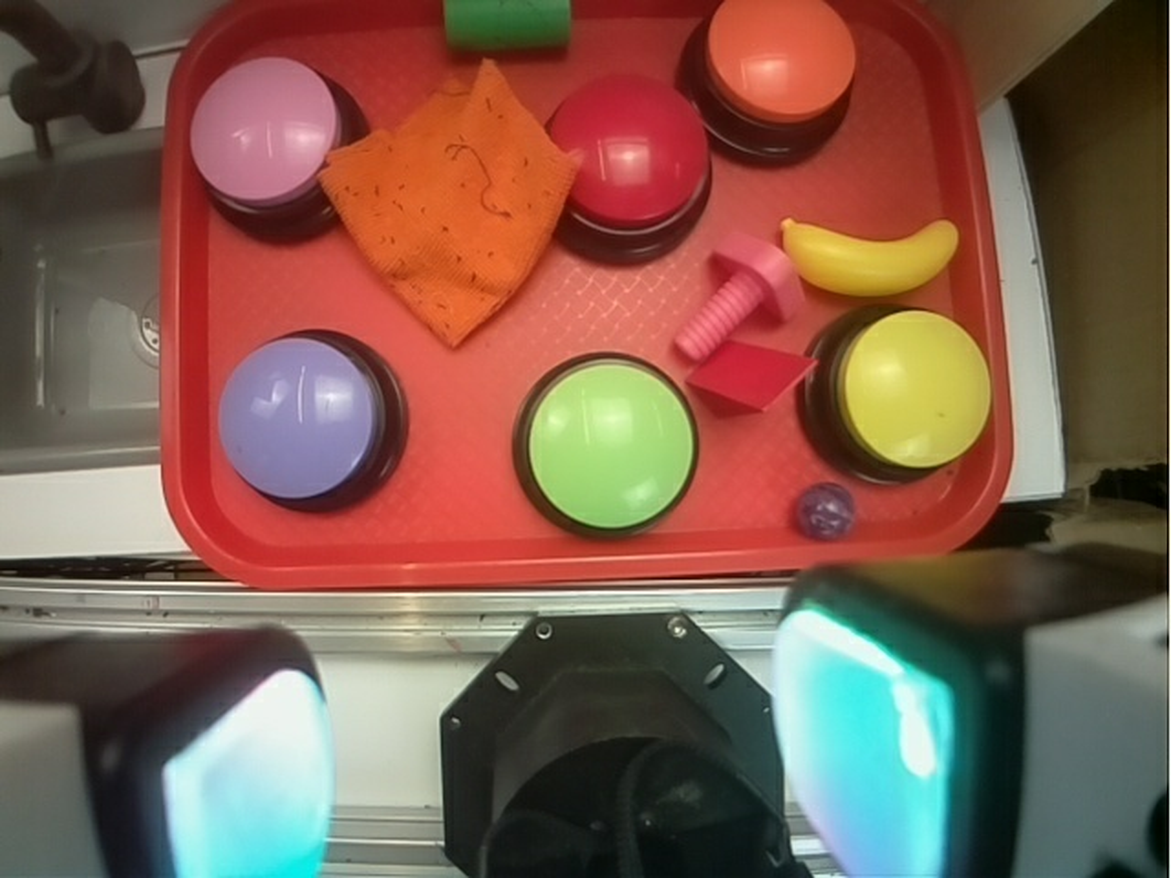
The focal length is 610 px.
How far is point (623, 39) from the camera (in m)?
0.303
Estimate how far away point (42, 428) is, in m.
0.285
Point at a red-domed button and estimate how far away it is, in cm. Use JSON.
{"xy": [630, 152], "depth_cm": 25.6}
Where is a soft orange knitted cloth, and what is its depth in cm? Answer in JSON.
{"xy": [456, 196], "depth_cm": 26.7}
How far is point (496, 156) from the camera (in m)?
0.270
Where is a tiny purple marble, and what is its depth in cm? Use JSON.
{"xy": [826, 511], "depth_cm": 27.5}
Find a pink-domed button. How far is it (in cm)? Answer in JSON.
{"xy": [268, 130], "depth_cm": 26.2}
